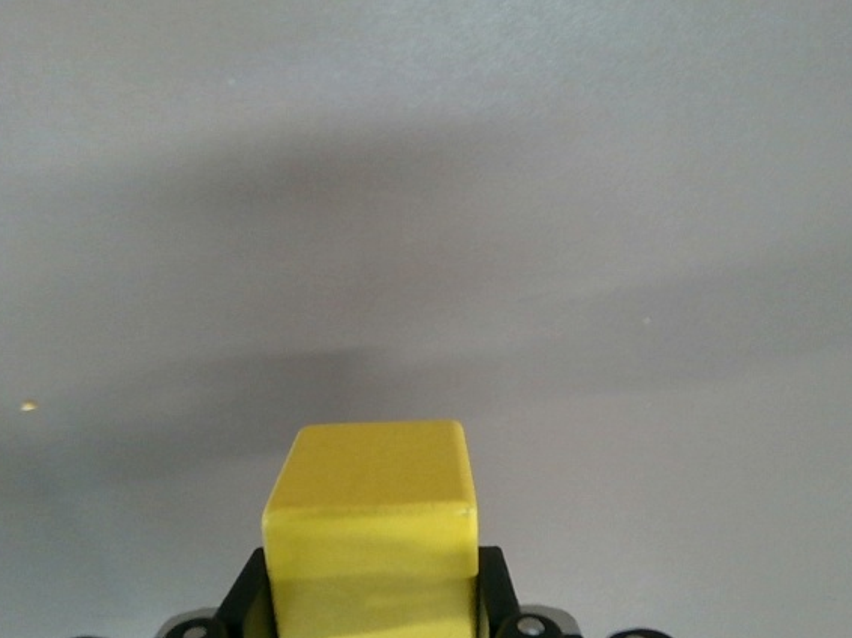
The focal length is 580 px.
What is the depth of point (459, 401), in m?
0.293
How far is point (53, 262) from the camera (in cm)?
26.5
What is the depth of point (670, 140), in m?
0.240
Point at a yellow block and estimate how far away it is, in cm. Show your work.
Location: (371, 531)
Opposite edges: (265, 554), (475, 545)
Apparent size = √((475 - 265)² + (554 - 545)²) = 210 px
True size ≈ 4.7 cm
Depth = focal length × true size / apparent size = 580 × 4.7 / 210 = 13.0 cm
